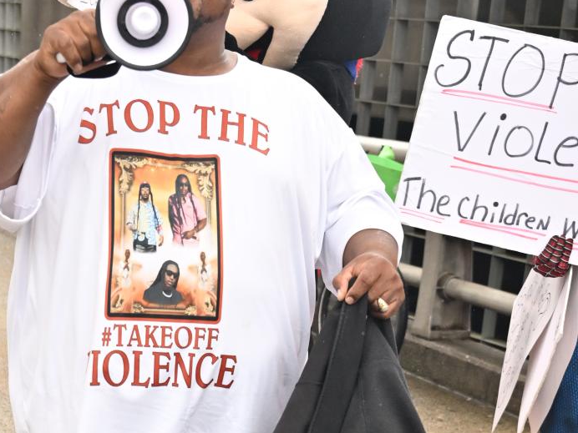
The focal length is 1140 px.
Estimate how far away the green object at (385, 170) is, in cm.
553.1
